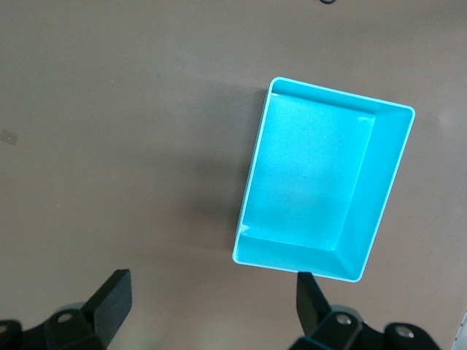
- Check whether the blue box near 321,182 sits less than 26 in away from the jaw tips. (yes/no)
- Yes
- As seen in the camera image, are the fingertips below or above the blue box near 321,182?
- Below
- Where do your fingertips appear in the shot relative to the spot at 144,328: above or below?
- Above
